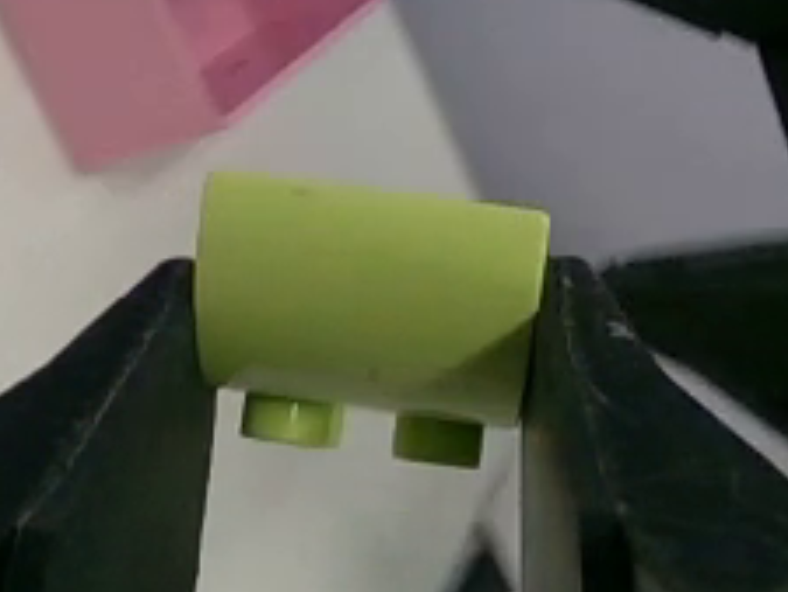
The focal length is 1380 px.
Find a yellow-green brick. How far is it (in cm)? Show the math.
Position in the image: (369, 285)
Opposite edges: (196, 297), (529, 343)
Size in pixels = √((529 − 196)² + (343 − 297)²) = 336 px
Actual size ≈ 3.0 cm
Depth = focal length × actual size / size in pixels = 1380 × 3.0 / 336 = 12.3 cm
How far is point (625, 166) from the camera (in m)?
0.795
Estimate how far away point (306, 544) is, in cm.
57.6
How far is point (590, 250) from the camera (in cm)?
82.5
